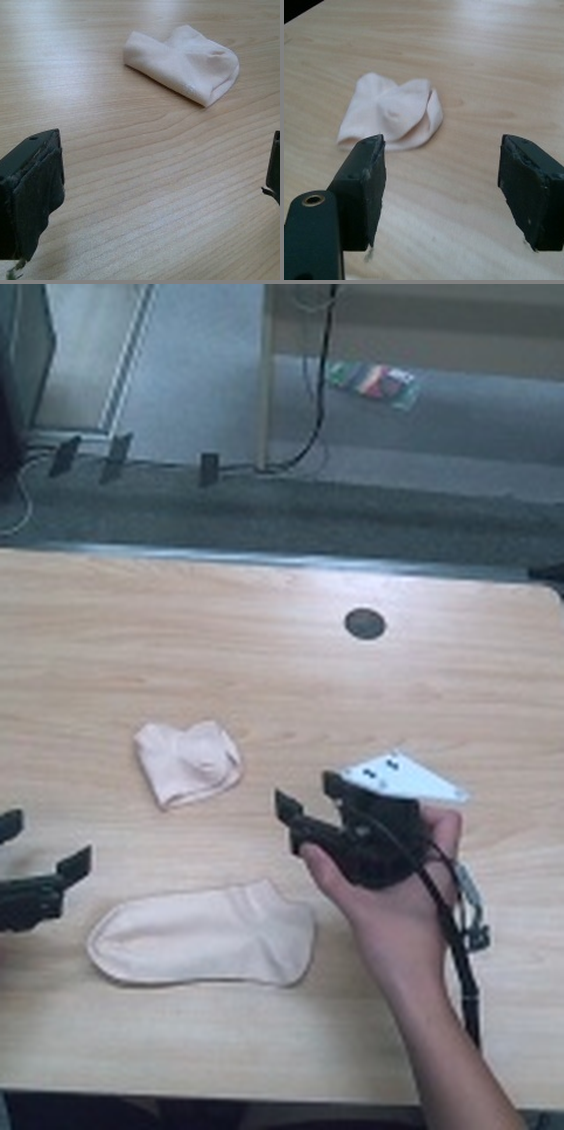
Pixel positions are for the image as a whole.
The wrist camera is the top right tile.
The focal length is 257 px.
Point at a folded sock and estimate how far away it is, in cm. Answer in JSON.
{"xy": [394, 118], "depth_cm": 21.8}
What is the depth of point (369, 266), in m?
0.16
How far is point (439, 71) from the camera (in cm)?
29.0
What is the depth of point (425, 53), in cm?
32.1
